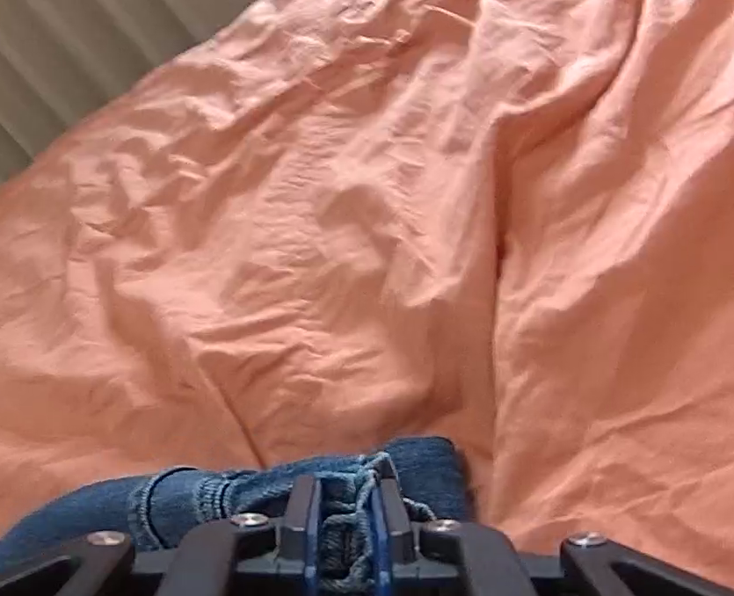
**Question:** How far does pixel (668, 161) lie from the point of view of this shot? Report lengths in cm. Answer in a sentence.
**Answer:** Pixel (668, 161) lies at roughly 25.4 centimetres from the camera.

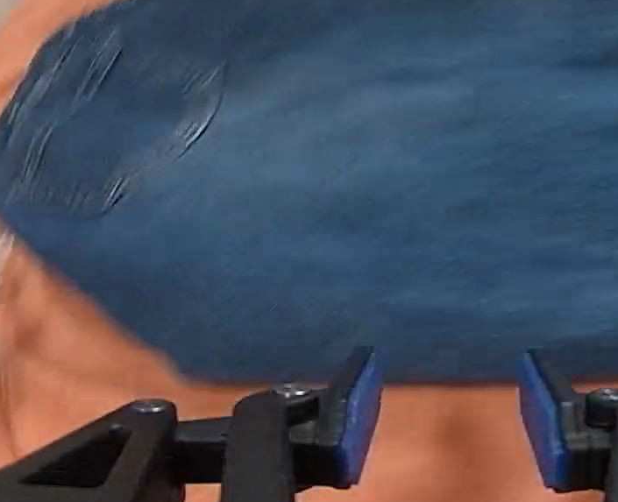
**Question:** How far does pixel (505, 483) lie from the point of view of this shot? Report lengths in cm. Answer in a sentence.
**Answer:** Pixel (505, 483) lies at roughly 16.4 centimetres from the camera.

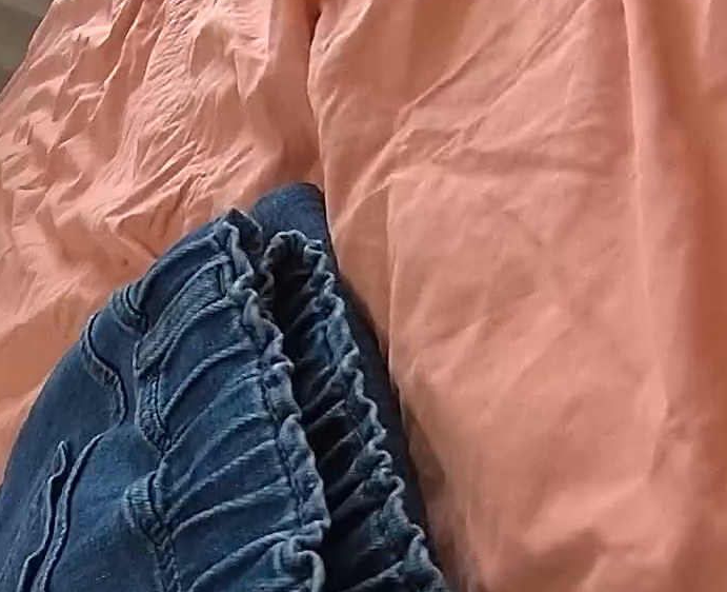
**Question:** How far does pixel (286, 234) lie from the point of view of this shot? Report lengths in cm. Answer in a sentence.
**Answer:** Pixel (286, 234) lies at roughly 25.5 centimetres from the camera.

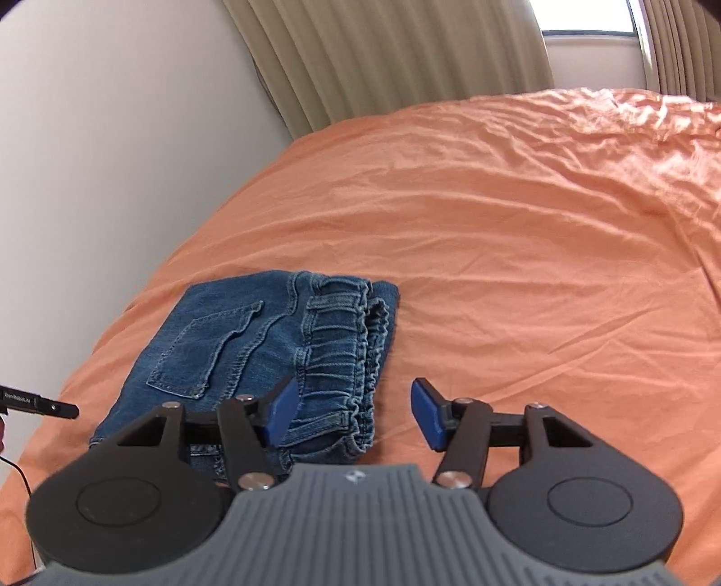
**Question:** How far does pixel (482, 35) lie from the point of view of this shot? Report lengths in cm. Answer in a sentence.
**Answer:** Pixel (482, 35) lies at roughly 111.8 centimetres from the camera.

